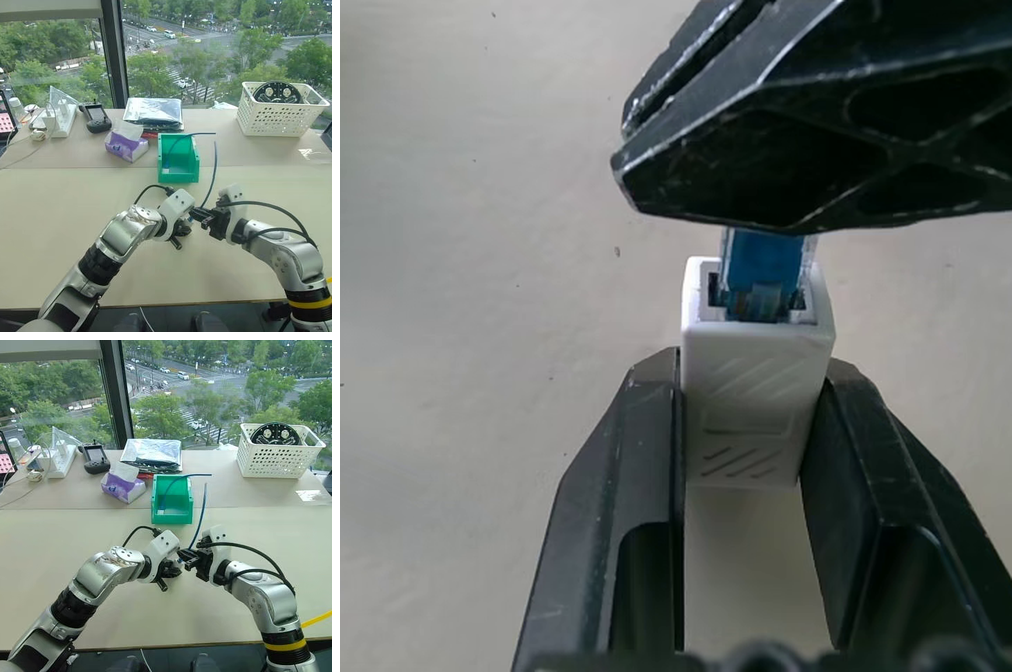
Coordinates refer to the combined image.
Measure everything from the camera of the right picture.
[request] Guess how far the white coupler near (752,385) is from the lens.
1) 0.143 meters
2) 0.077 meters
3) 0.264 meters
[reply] 2)
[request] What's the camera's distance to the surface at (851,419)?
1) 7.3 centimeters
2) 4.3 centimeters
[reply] 1)
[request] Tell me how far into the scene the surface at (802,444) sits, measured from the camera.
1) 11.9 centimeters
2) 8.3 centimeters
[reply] 2)
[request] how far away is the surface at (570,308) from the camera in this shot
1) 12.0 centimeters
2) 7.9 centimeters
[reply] 1)
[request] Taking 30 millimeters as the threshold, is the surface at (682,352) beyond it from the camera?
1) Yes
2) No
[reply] 1)
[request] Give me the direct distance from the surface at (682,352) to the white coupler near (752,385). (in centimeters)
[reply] 1.1 centimeters
